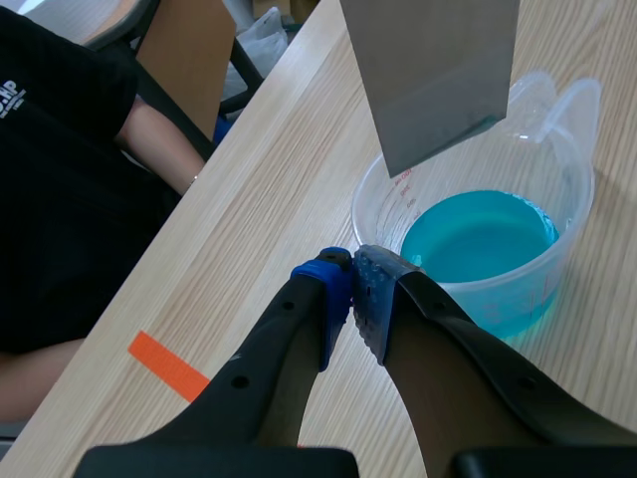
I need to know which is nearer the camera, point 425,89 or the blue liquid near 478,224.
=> Closer: point 425,89
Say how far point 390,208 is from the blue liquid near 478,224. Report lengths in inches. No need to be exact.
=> My estimate is 2 in.
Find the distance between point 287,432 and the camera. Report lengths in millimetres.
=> Point 287,432 sits about 78 mm away.
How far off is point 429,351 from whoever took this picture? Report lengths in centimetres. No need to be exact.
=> It's about 9 cm away.
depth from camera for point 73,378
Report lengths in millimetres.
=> About 340 mm.
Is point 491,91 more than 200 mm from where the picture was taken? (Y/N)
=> N
